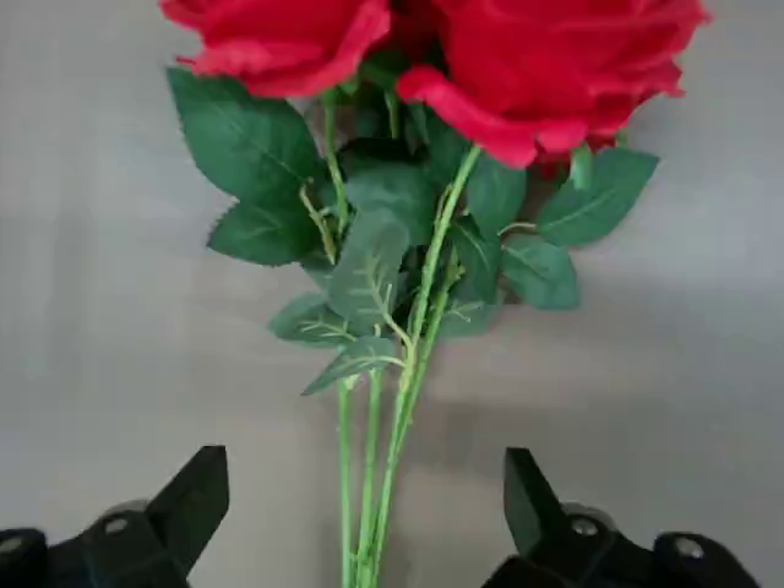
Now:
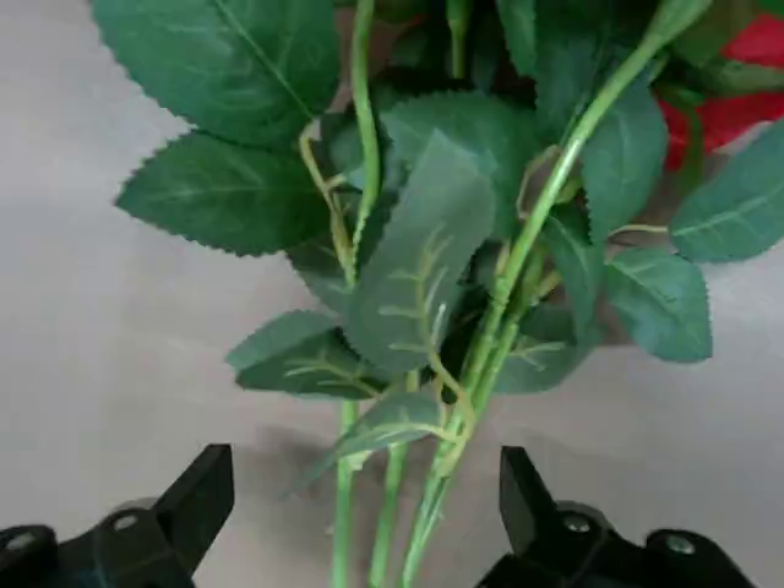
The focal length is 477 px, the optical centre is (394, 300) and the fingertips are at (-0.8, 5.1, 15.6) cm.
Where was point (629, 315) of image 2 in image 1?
[516, 282]
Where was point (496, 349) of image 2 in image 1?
[434, 309]
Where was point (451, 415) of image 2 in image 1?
[406, 352]
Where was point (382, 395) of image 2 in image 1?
[358, 336]
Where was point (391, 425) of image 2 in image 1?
[365, 358]
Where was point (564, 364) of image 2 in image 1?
[482, 317]
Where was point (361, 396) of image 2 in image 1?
[348, 341]
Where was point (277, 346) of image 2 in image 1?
[295, 314]
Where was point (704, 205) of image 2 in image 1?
[557, 209]
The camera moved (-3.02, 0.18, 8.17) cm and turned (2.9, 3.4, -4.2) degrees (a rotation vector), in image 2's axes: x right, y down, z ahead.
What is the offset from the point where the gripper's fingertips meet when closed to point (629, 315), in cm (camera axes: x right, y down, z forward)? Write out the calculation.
In image 1: (516, 282)
Lens distortion: small
Without the rotation = (516, 282) rotated by (-2.9, -3.4, 4.2) degrees = (486, 314)
Disparity in x = 486 - 629 = -143 px
Pixels from centre = 486 - 394 = 92 px
Depth = (focal length * move right - pixels from centre * move ahead) / disparity = (477 * (-3.02) - 92 * 8.17) / (-143) = (-1440.54 - 751.64) / (-143) = -2192.18 / (-143) = 15.3 cm
Right of the camera = (x - centre x) * depth / focal length = (629 - 394) * 15.3 / 477 = 7.5 cm
Down from the camera = (y - centre y) * depth / focal length = (315 - 300) * 15.3 / 477 = 0.5 cm
Offset = (right, down, depth) - fingertips = (7.5, 0.5, 15.3) - (-0.8, 5.1, 15.6) = (8.3, -4.6, -0.3) cm
Between the fingers? no
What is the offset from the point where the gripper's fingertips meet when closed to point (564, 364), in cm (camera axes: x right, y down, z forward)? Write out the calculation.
In image 1: (482, 317)
Lens distortion: small
Without the rotation = (482, 317) rotated by (-2.9, -3.4, 4.2) degrees = (451, 346)
Disparity in x = 451 - 564 = -113 px
Pixels from centre = 451 - 394 = 57 px
Depth = (focal length * move right - pixels from centre * move ahead) / disparity = (477 * (-3.02) - 57 * 8.17) / (-113) = (-1440.54 - 465.69) / (-113) = -1906.23 / (-113) = 16.9 cm
Right of the camera = (x - centre x) * depth / focal length = (564 - 394) * 16.9 / 477 = 6.0 cm
Down from the camera = (y - centre y) * depth / focal length = (364 - 300) * 16.9 / 477 = 2.3 cm
Offset = (right, down, depth) - fingertips = (6.0, 2.3, 16.9) - (-0.8, 5.1, 15.6) = (6.8, -2.8, 1.3) cm
Between the fingers? no
